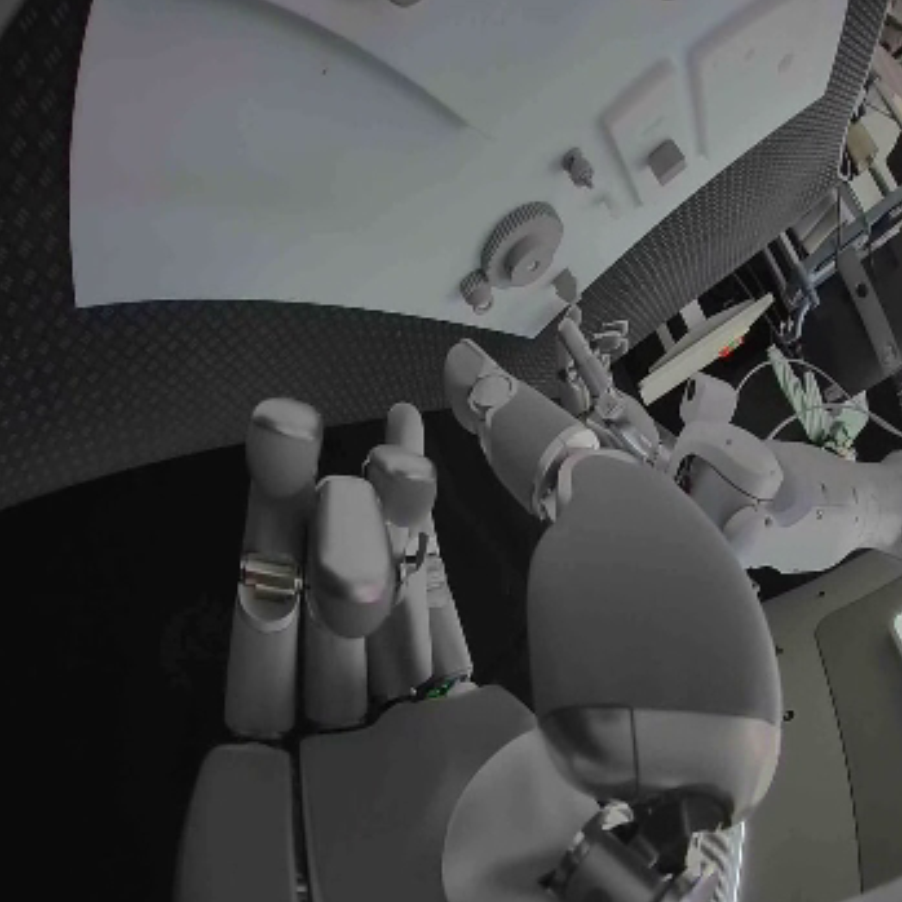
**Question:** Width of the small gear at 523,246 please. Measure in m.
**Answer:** 0.058

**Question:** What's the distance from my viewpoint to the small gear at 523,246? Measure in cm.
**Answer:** 20.0

